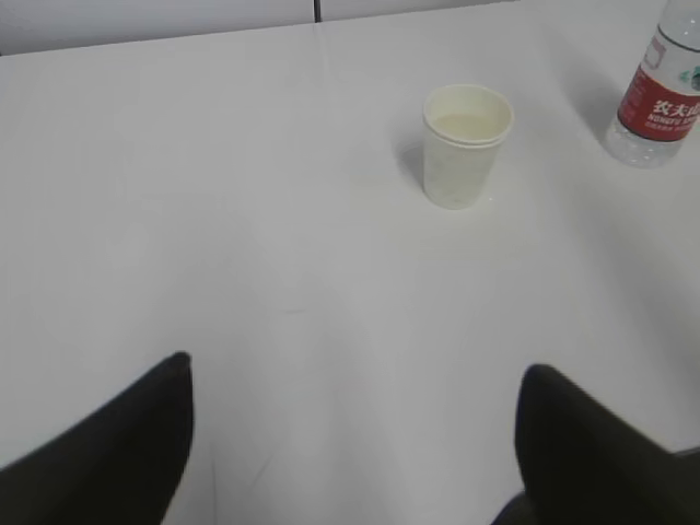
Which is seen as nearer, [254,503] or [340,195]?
[254,503]

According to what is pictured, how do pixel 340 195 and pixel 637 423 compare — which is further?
pixel 340 195

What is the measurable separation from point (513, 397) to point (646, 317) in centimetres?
12.5

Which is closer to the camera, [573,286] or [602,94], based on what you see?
[573,286]

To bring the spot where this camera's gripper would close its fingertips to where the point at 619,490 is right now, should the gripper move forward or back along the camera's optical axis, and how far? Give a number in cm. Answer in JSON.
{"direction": "back", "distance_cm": 4.0}

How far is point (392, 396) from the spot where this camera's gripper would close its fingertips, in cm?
25.4

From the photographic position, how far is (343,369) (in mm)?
377

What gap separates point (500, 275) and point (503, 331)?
52 millimetres

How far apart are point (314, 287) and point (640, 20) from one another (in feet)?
1.827

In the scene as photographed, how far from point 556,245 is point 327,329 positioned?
20.3 centimetres

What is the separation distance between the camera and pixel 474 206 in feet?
1.560

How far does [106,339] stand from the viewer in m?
0.394

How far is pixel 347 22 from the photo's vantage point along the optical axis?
680 millimetres

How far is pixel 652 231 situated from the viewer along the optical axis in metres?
0.453

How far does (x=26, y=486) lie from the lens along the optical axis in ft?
0.233

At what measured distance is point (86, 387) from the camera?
37.0 centimetres

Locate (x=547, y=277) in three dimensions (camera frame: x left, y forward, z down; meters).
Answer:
(-0.153, 0.425, 0.024)

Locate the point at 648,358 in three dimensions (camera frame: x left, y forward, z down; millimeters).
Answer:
(-205, 378, 77)

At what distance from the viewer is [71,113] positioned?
0.567m

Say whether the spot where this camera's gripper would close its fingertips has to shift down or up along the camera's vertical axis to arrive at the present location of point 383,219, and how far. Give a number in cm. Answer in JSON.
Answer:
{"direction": "up", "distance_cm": 5.7}

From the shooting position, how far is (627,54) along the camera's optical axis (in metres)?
0.625

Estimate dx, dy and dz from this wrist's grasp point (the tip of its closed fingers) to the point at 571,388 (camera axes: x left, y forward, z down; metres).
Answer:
(-0.040, -0.015, -0.005)

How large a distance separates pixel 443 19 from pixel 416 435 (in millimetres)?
533

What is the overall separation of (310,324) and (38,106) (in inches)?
15.94

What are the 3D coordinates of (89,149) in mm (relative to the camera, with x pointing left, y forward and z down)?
(259, 530, -96)
